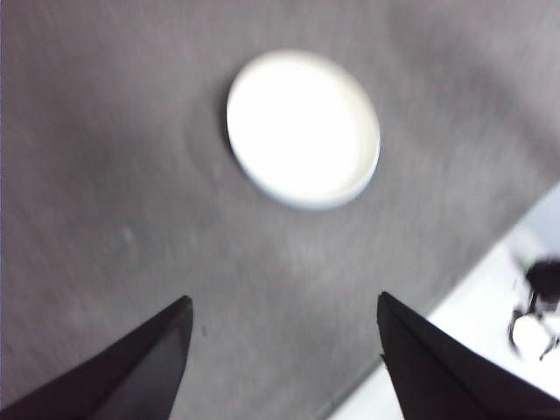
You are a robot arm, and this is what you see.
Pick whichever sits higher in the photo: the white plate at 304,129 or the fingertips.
the white plate at 304,129

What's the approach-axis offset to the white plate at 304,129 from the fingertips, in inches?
16.5 in

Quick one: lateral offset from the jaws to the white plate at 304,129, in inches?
right by 0.9 in

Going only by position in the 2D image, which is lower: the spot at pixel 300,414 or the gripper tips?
the spot at pixel 300,414

